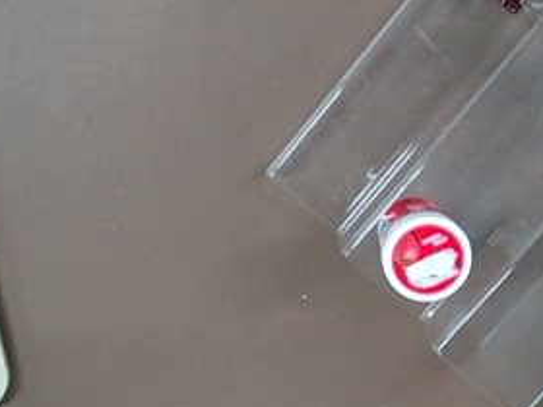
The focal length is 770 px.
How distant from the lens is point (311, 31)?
59.7 centimetres

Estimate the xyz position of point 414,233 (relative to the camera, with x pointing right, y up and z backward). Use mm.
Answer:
(76, -16, -409)

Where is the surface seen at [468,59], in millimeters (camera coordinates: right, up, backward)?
(153, 112, -589)

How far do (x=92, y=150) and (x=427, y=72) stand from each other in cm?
27.4

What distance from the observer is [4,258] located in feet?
2.15

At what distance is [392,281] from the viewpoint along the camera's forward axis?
41.9 cm

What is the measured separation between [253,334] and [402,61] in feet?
0.83

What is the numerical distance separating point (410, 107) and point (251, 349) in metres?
0.24

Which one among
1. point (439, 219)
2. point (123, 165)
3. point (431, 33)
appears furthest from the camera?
point (123, 165)

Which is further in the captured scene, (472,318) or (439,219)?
(472,318)

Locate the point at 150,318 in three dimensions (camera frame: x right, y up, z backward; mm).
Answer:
(-101, -97, -651)

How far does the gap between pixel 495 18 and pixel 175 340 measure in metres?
0.37

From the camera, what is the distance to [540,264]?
598 millimetres

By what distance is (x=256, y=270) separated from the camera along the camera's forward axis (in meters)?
0.64

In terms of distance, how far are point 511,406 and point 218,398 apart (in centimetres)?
24.2

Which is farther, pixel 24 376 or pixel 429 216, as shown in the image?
pixel 24 376

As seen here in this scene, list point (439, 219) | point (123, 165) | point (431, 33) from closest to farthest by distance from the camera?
point (439, 219)
point (431, 33)
point (123, 165)

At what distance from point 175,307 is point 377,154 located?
0.21 m

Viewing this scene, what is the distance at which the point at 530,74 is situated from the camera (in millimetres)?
584

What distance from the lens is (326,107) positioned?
60.1cm

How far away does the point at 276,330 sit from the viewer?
642 millimetres

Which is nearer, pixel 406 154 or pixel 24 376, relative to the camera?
pixel 406 154

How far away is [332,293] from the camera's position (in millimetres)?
633
